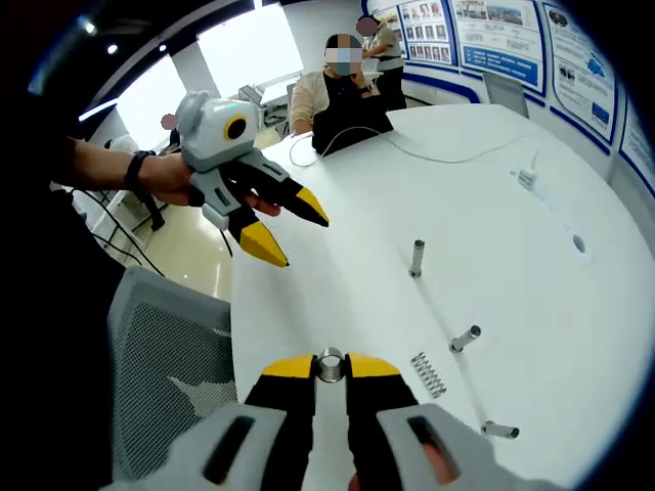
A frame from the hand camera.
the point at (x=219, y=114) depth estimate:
0.142 m
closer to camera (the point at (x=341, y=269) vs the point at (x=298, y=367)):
The point at (x=298, y=367)
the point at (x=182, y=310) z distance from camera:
0.234 m
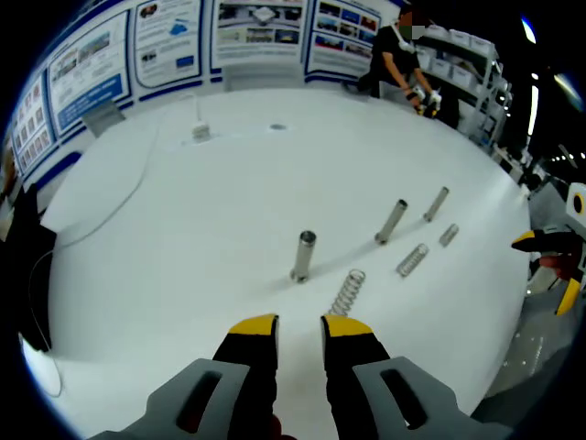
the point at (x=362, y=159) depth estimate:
0.337 m
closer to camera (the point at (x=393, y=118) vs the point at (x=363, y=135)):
The point at (x=363, y=135)
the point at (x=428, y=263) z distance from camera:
0.192 m
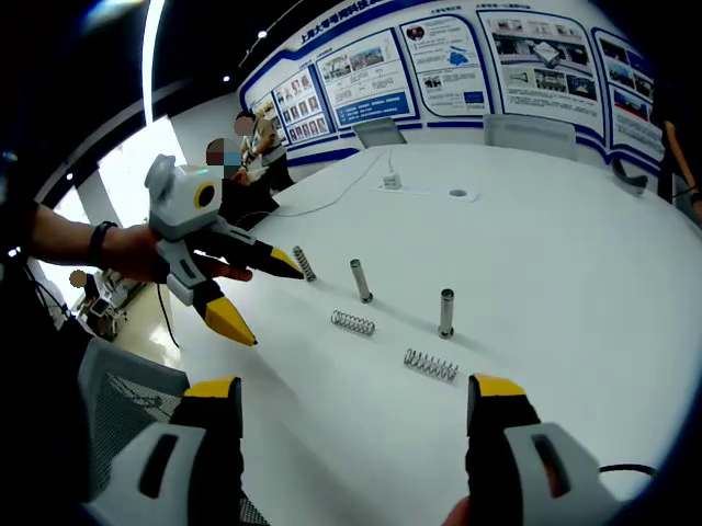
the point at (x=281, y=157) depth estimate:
2.208 m
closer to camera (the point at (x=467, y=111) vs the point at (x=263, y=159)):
The point at (x=467, y=111)
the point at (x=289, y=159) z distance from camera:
3.581 m
